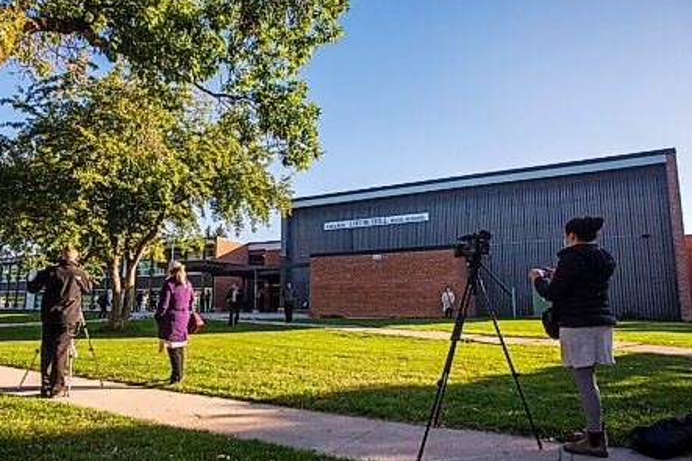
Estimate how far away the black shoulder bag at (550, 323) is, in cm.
455.5
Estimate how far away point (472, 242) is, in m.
4.695
